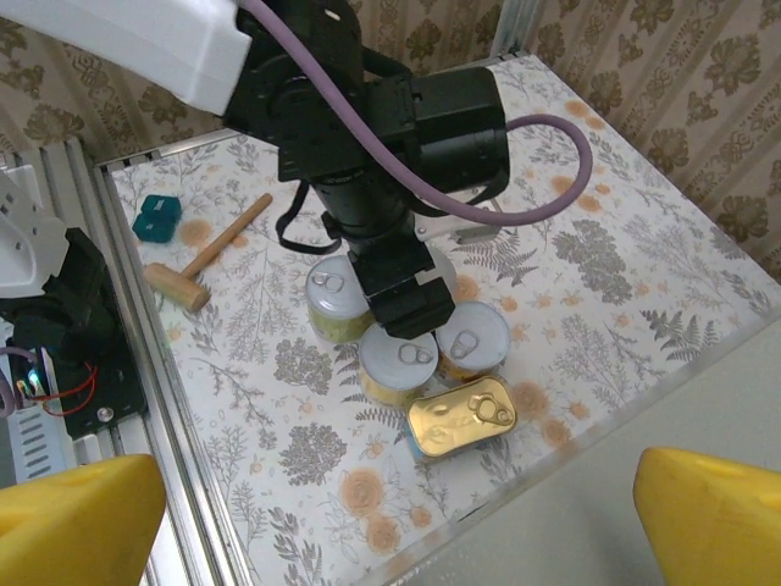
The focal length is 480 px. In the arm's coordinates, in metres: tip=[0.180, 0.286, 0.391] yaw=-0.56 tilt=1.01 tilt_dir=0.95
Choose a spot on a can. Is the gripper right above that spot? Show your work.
Can: pixel (397, 366)
Where the gripper would land: (359, 571)
Offset right in the image ≈ 0.030 m
Offset up in the image ≈ 0.163 m
Image right, in the arm's axes = (cos(yaw), sin(yaw)) = (cos(-0.56), sin(-0.56)) = (0.847, -0.531)
Image up, in the arm's axes = (-sin(yaw), cos(yaw)) = (0.531, 0.847)
Move = offset right * image right + offset up * image up = 0.030 * (0.847, -0.531) + 0.163 * (0.531, 0.847) = (0.112, 0.122) m
Target = tip + move = (0.180, 0.286) + (0.112, 0.122) = (0.292, 0.408) m
Distance to move = sqrt(0.112^2 + 0.122^2) = 0.166 m
Lined up (within 0.02 m)? 0.166 >= 0.02, so no
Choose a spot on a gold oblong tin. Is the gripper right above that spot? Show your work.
Gold oblong tin: pixel (476, 412)
Where the gripper would land: (359, 571)
Offset right in the image ≈ 0.103 m
Offset up in the image ≈ 0.124 m
Image right, in the arm's axes = (cos(yaw), sin(yaw)) = (cos(-0.56), sin(-0.56)) = (0.847, -0.531)
Image up, in the arm's axes = (-sin(yaw), cos(yaw)) = (0.531, 0.847)
Move = offset right * image right + offset up * image up = 0.103 * (0.847, -0.531) + 0.124 * (0.531, 0.847) = (0.153, 0.050) m
Target = tip + move = (0.180, 0.286) + (0.153, 0.050) = (0.333, 0.336) m
Distance to move = sqrt(0.153^2 + 0.050^2) = 0.161 m
Lined up (within 0.02 m)? 0.161 >= 0.02, so no
